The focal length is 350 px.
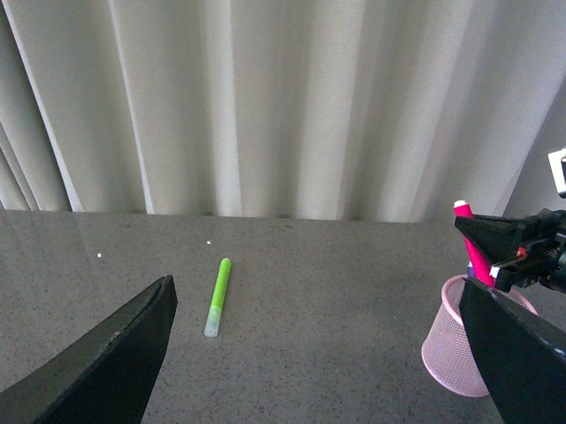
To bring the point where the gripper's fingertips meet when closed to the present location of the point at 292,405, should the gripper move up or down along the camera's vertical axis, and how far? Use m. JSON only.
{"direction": "down", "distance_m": 0.169}

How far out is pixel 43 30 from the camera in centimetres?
48.4

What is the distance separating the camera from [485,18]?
495mm

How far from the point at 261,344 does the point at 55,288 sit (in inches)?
11.78

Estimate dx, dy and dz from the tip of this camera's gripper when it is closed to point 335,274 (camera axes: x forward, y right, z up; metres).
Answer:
(0.427, 0.070, -0.064)

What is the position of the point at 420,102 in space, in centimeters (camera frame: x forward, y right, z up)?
(54.6, 21.4, 17.9)

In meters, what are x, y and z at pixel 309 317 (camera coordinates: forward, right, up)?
(0.454, 0.034, -0.129)

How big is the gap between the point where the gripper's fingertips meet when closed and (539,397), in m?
0.055

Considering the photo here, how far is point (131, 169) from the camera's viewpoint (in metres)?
0.641

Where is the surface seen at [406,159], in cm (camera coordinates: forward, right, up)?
(60.0, 21.1, 9.9)

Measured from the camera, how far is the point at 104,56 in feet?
1.742

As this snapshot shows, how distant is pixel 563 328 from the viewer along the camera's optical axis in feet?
1.501

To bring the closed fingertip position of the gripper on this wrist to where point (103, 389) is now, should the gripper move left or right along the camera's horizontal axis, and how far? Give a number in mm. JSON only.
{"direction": "left", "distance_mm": 43}

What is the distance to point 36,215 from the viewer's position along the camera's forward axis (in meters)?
0.631

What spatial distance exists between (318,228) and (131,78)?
0.382 meters

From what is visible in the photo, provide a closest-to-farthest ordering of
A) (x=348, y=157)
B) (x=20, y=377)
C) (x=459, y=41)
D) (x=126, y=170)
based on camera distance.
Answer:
(x=20, y=377)
(x=459, y=41)
(x=348, y=157)
(x=126, y=170)

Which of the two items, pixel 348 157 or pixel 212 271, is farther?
pixel 348 157

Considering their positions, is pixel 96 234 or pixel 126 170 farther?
pixel 126 170

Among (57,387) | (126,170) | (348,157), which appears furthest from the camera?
(126,170)

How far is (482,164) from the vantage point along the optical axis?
0.615 meters

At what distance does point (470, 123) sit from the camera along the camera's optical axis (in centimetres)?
58.8

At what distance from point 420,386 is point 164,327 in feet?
1.216

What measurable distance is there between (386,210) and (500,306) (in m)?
0.600

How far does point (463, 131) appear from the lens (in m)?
0.597

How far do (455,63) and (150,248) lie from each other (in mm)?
541

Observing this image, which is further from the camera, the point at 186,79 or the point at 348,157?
the point at 348,157

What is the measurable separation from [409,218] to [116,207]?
0.560 metres
